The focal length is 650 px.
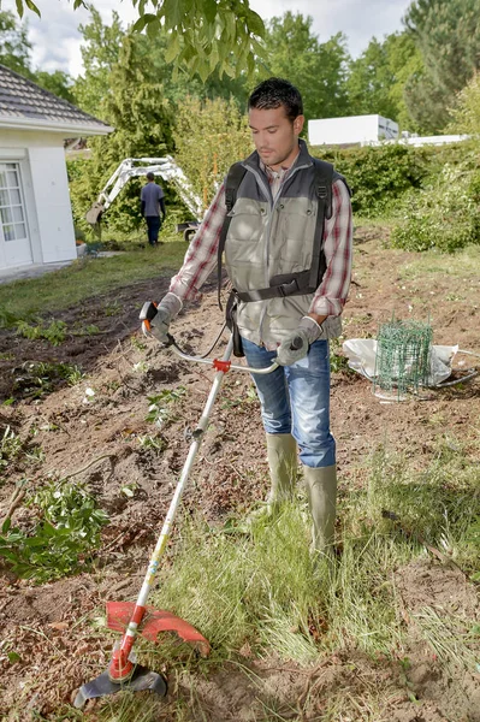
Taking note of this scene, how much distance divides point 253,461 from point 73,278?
338 inches

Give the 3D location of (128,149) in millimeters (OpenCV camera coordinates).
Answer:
(-3704, -6990, 21406)

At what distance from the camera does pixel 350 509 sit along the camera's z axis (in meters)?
3.22

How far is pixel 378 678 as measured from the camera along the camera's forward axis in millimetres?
2277

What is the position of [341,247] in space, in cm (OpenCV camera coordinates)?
(40, -45, 255)

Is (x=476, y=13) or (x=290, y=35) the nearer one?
(x=476, y=13)

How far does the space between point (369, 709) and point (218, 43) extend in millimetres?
3284

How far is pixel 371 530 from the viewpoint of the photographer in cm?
310

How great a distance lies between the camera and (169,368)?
5645mm

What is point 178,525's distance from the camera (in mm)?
3352

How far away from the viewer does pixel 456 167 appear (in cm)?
1463

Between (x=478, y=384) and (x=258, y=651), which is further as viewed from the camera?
(x=478, y=384)

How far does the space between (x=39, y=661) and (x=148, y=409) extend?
2.60 m

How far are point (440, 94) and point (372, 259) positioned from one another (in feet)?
99.2

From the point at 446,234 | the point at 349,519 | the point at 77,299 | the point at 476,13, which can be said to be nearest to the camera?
the point at 349,519

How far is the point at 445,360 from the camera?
5398mm

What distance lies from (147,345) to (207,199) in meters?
10.5

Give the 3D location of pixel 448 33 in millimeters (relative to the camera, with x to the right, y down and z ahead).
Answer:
(11356, -17888, 35281)

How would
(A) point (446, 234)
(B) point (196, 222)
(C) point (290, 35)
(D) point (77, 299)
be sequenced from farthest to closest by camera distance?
(C) point (290, 35) → (B) point (196, 222) → (A) point (446, 234) → (D) point (77, 299)

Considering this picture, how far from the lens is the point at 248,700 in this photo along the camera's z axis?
2.25 metres

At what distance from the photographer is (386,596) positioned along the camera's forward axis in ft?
8.82

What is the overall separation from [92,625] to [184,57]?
2.96 metres
